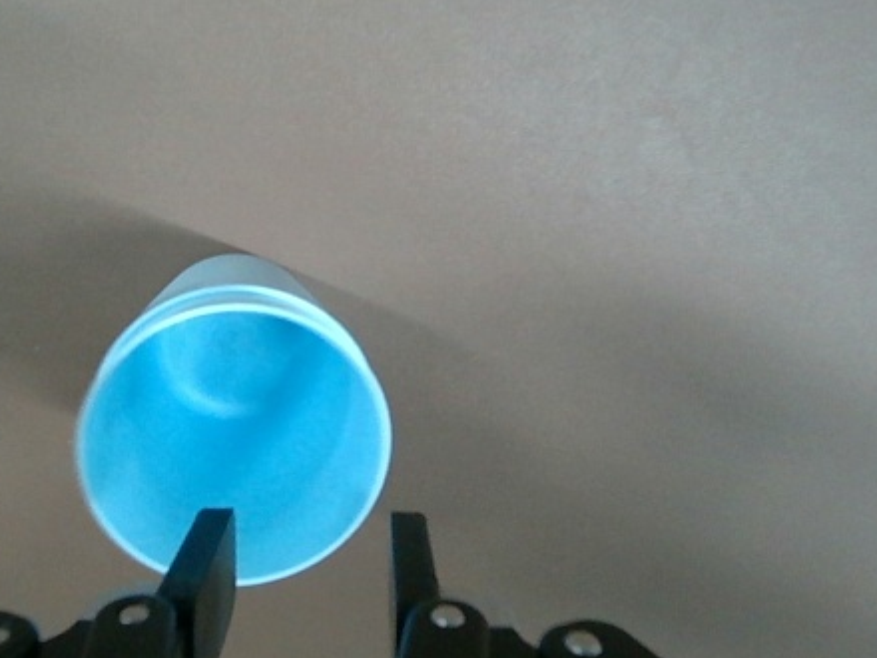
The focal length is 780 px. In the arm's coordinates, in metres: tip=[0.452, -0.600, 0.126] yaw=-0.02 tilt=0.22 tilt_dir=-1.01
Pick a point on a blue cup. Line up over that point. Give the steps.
Blue cup: pixel (236, 401)
Spot straight below the gripper: (290, 380)
Error right in the picture ≈ -0.020 m
Error up in the picture ≈ -0.010 m
Picture right, in the arm's axes = (cos(yaw), sin(yaw)) = (cos(-0.02), sin(-0.02)) = (1.000, -0.020)
Picture up, in the arm's axes = (-sin(yaw), cos(yaw)) = (0.020, 1.000)
Move = error right · picture right + error up · picture up = -0.020 · (1.000, -0.020) + (-0.010) · (0.020, 1.000) = (-0.020, -0.010) m
New position = tip + move = (0.452, -0.600) + (-0.020, -0.010) = (0.432, -0.610) m
Distance to move = √((-0.020)² + (-0.010)²) = 0.022 m
Lined up before moving (within 0.02 m)? 0.022 ≥ 0.02, so no
